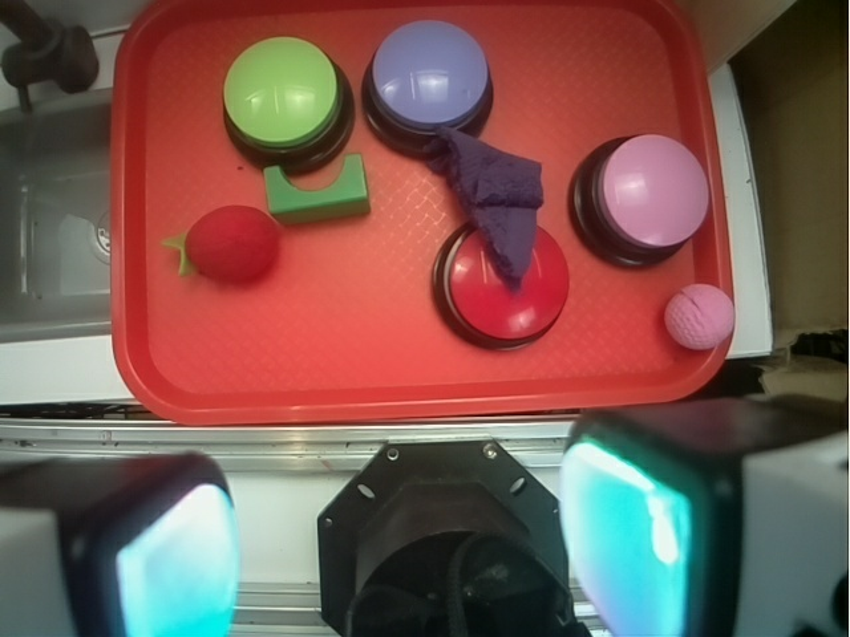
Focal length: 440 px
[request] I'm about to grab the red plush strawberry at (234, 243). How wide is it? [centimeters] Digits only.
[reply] 4.3
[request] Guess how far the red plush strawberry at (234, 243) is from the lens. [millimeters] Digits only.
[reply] 248
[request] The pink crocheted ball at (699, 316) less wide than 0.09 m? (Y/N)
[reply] Y
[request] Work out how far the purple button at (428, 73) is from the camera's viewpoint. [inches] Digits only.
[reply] 10.2
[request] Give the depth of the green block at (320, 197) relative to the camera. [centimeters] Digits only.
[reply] 25.7
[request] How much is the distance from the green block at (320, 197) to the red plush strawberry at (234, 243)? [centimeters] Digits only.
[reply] 5.6
